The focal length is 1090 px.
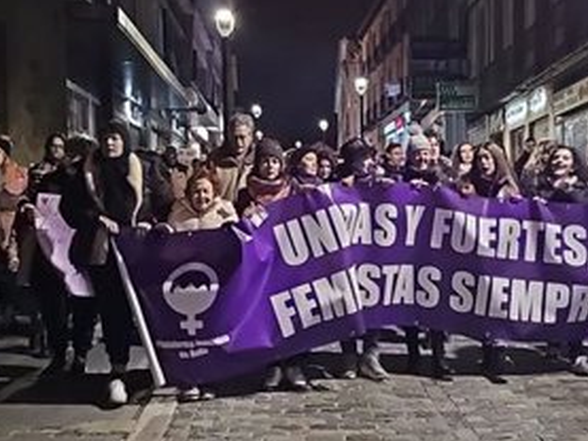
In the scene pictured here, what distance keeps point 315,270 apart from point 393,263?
0.69 meters

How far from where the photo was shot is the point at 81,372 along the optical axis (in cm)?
898

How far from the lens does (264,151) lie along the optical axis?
28.7ft

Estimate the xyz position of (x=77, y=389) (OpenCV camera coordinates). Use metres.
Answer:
(-1.66, 1.30, 8.55)

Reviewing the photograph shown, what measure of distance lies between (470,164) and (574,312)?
5.11 ft

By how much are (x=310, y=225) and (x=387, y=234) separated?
672mm

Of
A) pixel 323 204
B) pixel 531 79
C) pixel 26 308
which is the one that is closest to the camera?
pixel 323 204

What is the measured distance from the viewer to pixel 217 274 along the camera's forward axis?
8.17 m

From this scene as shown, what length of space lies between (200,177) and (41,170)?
3580 millimetres

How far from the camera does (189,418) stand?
754 centimetres

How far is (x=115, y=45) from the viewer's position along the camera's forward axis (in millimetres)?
24635

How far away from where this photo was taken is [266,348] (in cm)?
833

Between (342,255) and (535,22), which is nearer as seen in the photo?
(342,255)

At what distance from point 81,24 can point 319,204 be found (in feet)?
47.8

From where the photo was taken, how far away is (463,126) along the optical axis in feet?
140

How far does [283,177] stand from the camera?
29.0 ft

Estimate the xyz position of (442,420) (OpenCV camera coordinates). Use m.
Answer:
(1.00, 1.34, 7.24)

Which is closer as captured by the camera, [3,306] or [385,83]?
[3,306]

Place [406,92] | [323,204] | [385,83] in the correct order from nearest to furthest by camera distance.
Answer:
[323,204]
[406,92]
[385,83]

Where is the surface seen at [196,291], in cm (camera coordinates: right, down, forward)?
(-71, 53, 815)

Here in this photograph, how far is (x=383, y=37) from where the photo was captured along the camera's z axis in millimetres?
72677

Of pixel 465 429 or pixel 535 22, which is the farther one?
pixel 535 22

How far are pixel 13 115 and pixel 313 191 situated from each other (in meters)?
11.5
